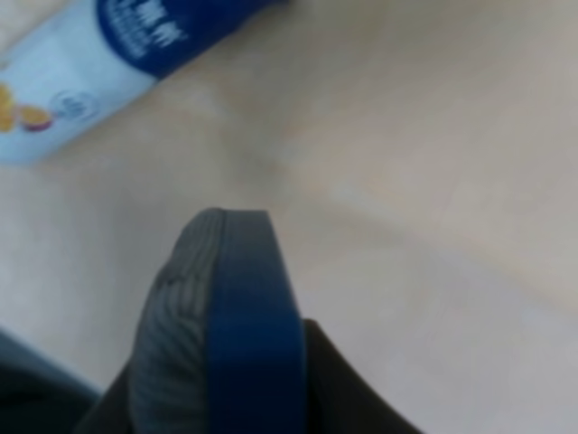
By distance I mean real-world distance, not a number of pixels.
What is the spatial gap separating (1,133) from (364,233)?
0.18m

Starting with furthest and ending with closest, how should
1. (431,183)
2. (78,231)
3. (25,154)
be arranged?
(78,231) > (25,154) > (431,183)

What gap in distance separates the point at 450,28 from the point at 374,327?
13.8cm

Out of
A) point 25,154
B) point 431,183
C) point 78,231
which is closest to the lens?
point 431,183

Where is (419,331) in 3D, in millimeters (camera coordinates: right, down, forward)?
(59, 48, 262)

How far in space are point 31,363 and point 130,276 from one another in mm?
120

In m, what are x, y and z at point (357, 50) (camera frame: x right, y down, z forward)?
(0.027, -0.077, 0.239)

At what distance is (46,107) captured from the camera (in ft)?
0.84

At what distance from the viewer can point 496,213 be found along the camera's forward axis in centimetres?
23.4

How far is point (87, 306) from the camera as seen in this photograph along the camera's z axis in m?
0.34

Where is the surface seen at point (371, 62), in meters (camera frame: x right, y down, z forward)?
(0.033, -0.071, 0.238)

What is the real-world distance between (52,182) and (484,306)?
247mm

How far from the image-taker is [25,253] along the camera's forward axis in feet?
1.16

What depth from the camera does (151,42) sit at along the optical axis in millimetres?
230

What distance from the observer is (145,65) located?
0.24m

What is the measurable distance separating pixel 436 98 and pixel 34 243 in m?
0.26

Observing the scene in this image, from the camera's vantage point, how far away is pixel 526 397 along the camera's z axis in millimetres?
250

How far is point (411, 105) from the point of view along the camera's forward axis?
0.774 feet

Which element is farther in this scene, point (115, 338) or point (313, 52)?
point (115, 338)

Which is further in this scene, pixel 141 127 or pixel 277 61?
pixel 141 127

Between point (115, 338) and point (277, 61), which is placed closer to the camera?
point (277, 61)

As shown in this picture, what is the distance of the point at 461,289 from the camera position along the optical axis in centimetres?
24.8

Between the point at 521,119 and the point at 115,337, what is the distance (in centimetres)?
25.7
